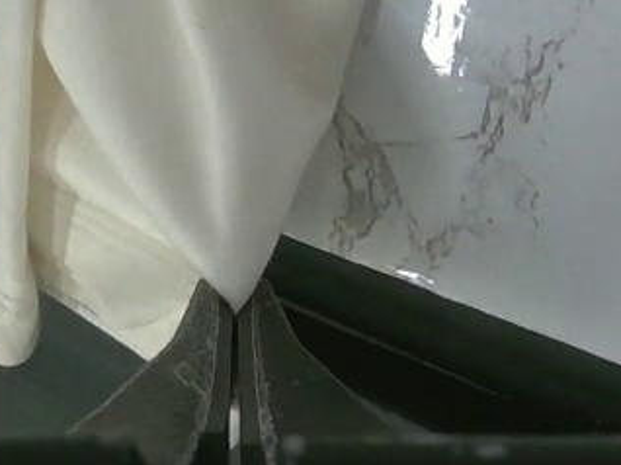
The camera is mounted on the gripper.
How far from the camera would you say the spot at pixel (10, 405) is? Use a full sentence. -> The distance between the lens and the spot at pixel (10, 405) is 277 mm.
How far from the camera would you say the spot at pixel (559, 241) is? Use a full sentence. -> The distance between the lens and the spot at pixel (559, 241) is 142 mm.
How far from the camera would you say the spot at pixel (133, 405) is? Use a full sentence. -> The distance between the lens and the spot at pixel (133, 405) is 85 mm.
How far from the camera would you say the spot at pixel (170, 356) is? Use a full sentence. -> The distance between the lens and the spot at pixel (170, 356) is 101 mm.
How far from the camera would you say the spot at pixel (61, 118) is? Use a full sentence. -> The distance between the lens and the spot at pixel (61, 118) is 157 mm.
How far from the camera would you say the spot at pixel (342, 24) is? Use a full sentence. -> The distance between the lens and the spot at pixel (342, 24) is 140 mm.
